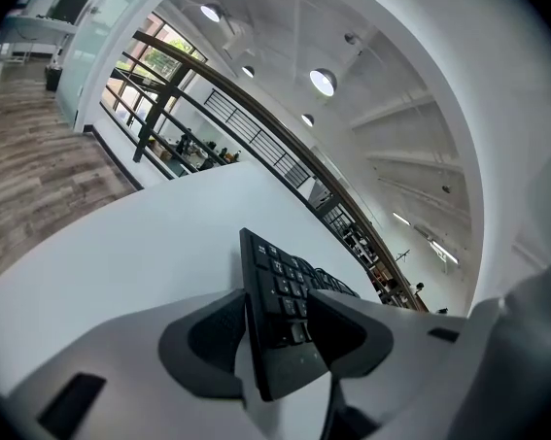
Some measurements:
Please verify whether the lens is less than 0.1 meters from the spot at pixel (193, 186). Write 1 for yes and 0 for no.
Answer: 0
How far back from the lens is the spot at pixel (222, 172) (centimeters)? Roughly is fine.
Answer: 28 centimeters.
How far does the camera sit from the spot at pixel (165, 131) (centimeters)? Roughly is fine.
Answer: 352 centimeters.
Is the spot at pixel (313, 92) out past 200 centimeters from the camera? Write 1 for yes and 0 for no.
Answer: 1
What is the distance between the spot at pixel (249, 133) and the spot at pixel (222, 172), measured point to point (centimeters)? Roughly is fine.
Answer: 528 centimeters.
